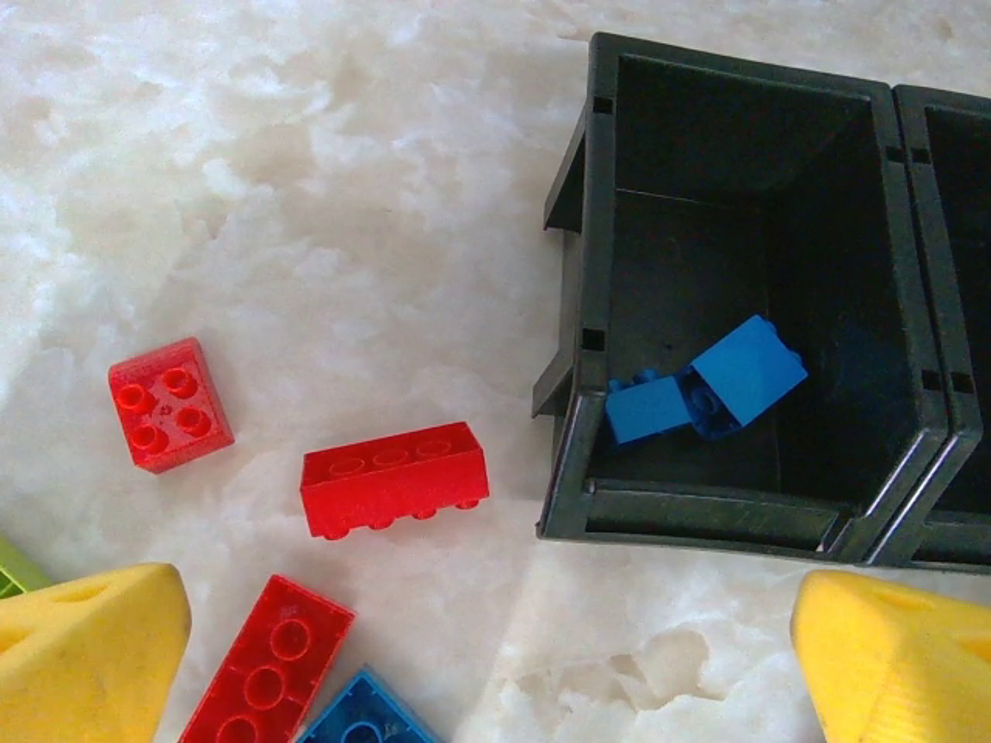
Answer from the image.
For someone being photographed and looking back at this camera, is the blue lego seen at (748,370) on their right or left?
left
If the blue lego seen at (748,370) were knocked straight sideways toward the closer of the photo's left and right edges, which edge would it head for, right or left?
right
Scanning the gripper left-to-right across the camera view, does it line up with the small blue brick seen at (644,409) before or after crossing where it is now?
after
